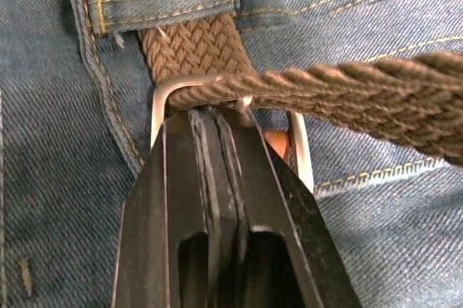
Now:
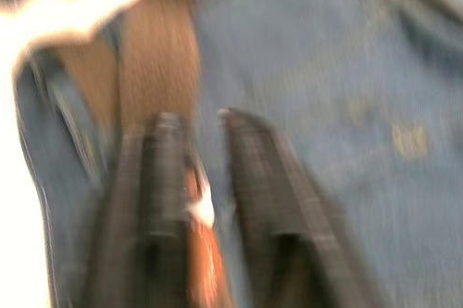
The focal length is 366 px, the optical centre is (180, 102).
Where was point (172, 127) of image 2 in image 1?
moved
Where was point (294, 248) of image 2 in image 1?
on the gripper
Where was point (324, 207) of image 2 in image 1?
on the gripper
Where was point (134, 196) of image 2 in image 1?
on the gripper
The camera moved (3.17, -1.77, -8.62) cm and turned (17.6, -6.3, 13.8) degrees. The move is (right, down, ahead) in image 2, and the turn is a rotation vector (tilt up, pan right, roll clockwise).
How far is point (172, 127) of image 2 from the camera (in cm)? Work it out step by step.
Same point in image 1: it moved, so can't triangulate
Depth by eye ≈ 8.0 cm
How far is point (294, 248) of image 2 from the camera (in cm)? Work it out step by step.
Same point in image 1: it moves with the camera, so can't triangulate
Depth by eye ≈ 6.0 cm
